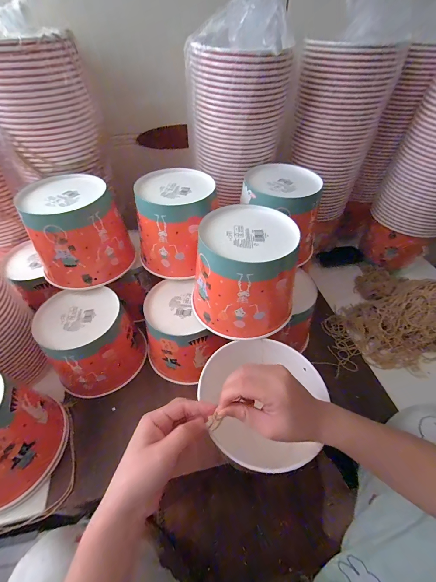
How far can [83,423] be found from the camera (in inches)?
16.98

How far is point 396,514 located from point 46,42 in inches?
32.54

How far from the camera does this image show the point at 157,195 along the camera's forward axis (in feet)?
1.383

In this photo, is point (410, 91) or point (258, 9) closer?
point (258, 9)

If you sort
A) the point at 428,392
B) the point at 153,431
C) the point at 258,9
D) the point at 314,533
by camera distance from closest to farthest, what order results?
the point at 153,431 < the point at 258,9 < the point at 314,533 < the point at 428,392

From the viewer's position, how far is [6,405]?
12.67 inches

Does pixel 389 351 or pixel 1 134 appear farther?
pixel 389 351

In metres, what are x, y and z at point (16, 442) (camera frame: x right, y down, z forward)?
(-0.253, 0.190, 0.327)

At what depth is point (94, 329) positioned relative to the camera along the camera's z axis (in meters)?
0.405

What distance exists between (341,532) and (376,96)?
73.0cm

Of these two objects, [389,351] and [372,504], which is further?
[389,351]

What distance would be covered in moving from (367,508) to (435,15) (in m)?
0.841

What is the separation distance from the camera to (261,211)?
1.242 ft

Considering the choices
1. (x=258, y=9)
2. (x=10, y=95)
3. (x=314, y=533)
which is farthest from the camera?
(x=314, y=533)

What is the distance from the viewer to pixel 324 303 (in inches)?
24.59

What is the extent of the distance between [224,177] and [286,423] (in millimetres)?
433

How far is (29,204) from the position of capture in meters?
0.392

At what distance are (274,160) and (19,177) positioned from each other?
1.494 feet

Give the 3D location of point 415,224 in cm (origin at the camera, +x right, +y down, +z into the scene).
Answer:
(57.5, -19.3, 76.1)

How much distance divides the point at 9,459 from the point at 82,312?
0.207 m

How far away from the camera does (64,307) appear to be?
43.3cm

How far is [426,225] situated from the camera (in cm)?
72.4

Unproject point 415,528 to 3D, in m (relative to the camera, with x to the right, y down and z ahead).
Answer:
(0.273, 0.328, 0.360)
